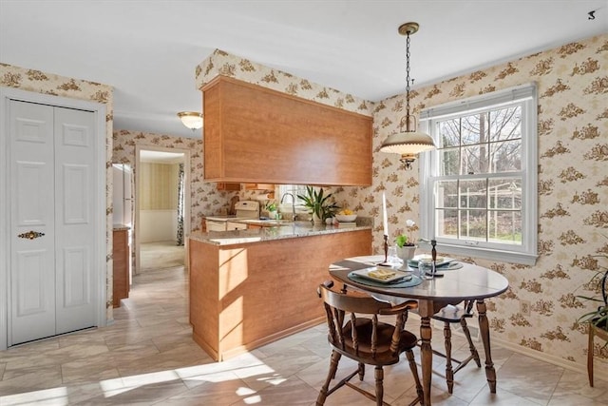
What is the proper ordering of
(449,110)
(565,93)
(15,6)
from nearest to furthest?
(15,6), (565,93), (449,110)

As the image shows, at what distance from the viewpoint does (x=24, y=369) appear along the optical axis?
8.20 ft

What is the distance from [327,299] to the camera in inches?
70.4

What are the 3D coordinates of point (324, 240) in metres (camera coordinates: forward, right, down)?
(3.48, 0.22, 0.40)

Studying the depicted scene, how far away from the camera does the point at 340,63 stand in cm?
293

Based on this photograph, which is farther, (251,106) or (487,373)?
(251,106)

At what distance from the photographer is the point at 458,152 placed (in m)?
3.35

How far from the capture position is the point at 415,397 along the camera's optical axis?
2154 mm

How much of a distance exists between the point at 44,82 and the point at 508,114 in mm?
4385

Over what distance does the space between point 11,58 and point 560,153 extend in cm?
468

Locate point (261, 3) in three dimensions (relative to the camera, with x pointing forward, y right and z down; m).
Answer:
(2.01, -0.26, -1.25)

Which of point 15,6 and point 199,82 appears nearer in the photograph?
point 15,6

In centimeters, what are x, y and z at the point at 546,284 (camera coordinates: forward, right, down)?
(267, 202, 68)

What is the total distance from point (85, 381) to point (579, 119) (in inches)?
166

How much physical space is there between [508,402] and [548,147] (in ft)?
6.49

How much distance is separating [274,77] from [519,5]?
1928 millimetres

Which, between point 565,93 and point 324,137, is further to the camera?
point 324,137

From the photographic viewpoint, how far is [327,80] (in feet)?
11.1

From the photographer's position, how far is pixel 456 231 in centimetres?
336

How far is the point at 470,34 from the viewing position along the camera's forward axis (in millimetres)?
2412

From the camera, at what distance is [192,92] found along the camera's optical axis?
145 inches

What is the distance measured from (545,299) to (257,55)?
3.16 metres

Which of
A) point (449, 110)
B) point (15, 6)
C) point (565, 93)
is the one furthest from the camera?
point (449, 110)
